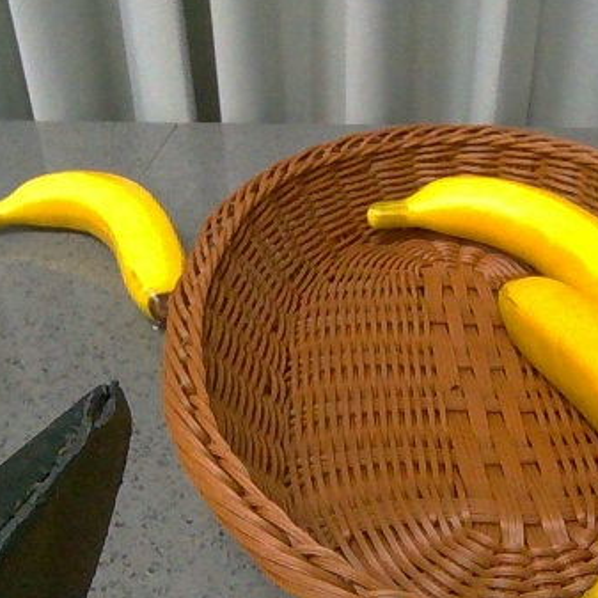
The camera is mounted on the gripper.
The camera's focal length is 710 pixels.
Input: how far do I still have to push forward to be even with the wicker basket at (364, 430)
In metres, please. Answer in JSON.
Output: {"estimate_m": 0.141}
